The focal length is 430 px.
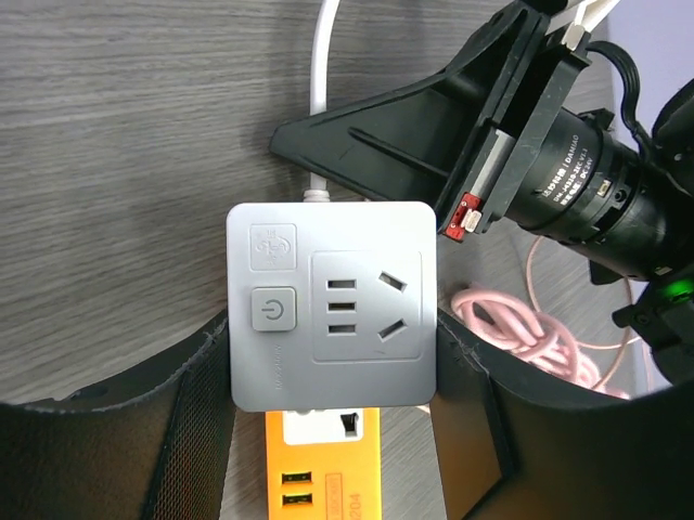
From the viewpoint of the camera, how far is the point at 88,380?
160mm

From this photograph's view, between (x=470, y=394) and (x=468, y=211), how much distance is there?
0.099 m

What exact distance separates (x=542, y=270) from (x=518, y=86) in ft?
0.782

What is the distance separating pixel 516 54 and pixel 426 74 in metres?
0.112

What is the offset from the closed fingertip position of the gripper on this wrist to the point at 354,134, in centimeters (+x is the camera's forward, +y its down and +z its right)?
(3.3, -7.3, 0.6)

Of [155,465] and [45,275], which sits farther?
[45,275]

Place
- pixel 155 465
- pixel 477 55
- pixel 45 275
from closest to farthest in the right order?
pixel 155 465 → pixel 45 275 → pixel 477 55

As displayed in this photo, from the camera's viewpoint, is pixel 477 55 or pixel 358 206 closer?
pixel 358 206

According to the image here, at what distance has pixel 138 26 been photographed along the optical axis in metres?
0.167

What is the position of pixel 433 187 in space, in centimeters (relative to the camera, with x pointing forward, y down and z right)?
(19.0, -3.3, 3.8)

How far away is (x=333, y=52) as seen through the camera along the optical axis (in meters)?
0.228

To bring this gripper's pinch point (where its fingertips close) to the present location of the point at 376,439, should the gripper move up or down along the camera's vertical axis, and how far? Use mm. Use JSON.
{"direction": "down", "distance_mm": 59}

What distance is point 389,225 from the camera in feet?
0.381

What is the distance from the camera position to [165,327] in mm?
177

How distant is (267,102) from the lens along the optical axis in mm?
204

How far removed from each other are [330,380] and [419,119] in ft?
0.395

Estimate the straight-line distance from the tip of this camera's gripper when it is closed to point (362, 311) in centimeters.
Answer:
3.4

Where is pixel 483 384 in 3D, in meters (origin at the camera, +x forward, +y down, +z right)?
(0.087, 0.025, 0.028)

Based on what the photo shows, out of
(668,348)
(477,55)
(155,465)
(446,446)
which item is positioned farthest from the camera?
(668,348)

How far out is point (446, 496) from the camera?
0.116m

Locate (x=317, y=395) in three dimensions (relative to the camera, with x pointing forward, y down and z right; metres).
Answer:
(0.116, 0.037, -0.008)

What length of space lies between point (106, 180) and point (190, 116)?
0.044 metres

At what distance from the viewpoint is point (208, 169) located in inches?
7.35

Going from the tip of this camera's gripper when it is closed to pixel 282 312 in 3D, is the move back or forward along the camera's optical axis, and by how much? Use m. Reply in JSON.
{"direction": "back", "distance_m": 0.035}

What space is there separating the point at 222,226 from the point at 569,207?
0.516ft

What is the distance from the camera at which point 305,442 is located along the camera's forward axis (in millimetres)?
179

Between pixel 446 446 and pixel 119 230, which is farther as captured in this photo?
pixel 119 230
